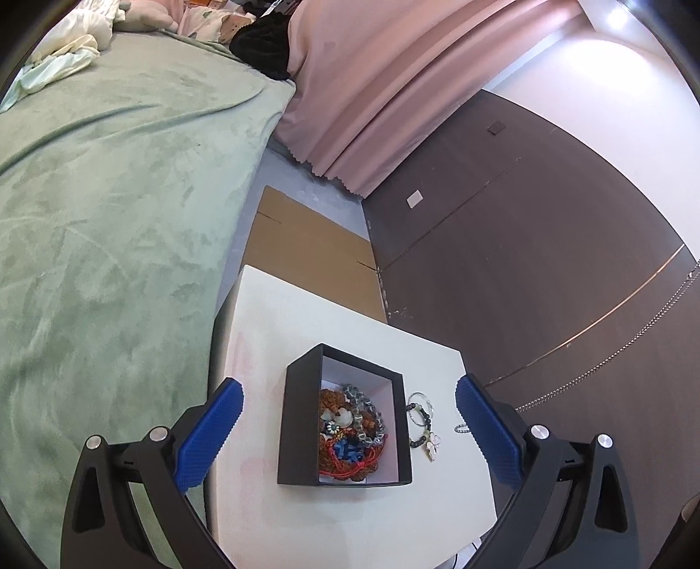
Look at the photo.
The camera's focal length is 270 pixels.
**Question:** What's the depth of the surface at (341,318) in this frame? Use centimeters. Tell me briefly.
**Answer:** In this image, the depth of the surface at (341,318) is roughly 34.9 centimeters.

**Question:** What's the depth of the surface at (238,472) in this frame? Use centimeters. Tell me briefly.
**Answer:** In this image, the depth of the surface at (238,472) is roughly 16.7 centimeters.

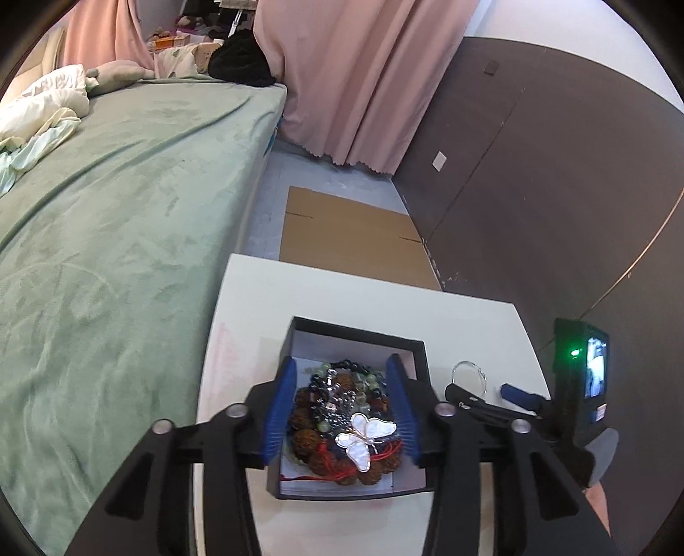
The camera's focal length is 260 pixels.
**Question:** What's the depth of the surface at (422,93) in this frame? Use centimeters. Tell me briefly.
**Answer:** In this image, the depth of the surface at (422,93) is roughly 114.1 centimeters.

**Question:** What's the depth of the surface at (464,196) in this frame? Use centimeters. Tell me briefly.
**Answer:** In this image, the depth of the surface at (464,196) is roughly 100.6 centimeters.

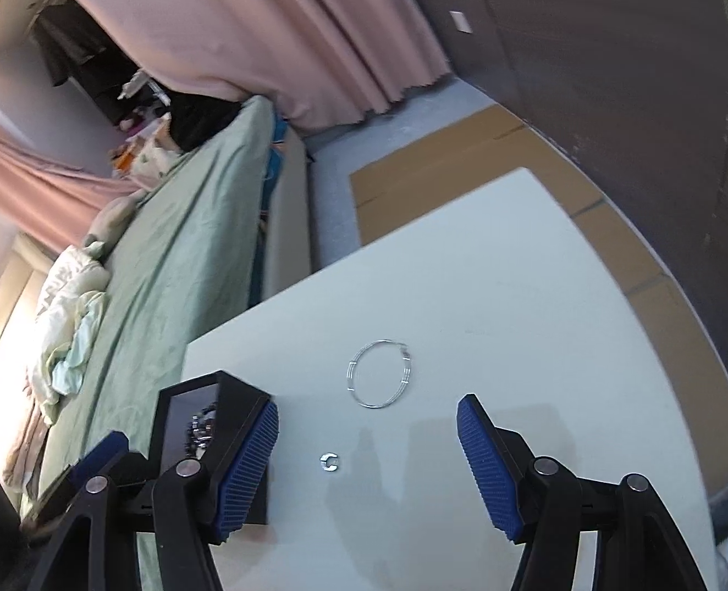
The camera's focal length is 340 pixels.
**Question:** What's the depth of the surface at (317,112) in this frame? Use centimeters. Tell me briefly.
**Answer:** In this image, the depth of the surface at (317,112) is roughly 147.2 centimeters.

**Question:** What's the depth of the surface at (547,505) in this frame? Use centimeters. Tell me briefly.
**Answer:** In this image, the depth of the surface at (547,505) is roughly 5.8 centimeters.

